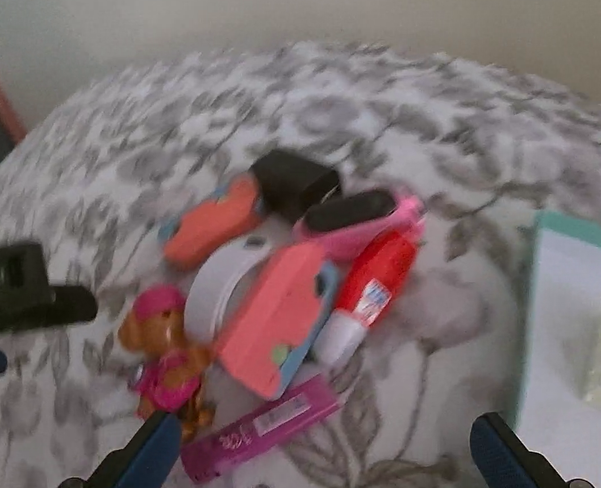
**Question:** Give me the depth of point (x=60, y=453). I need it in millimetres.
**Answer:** Its depth is about 149 millimetres.

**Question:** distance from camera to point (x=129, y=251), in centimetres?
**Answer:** Roughly 23.7 centimetres from the viewpoint.

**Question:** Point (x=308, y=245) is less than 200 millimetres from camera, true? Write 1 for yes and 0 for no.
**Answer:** 1

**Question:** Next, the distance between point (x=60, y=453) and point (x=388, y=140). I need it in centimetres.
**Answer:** Roughly 31.1 centimetres in a straight line.

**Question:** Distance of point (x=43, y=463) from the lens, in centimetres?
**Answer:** Around 14.6 centimetres.

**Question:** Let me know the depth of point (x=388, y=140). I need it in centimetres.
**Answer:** 25.1 centimetres from the camera.

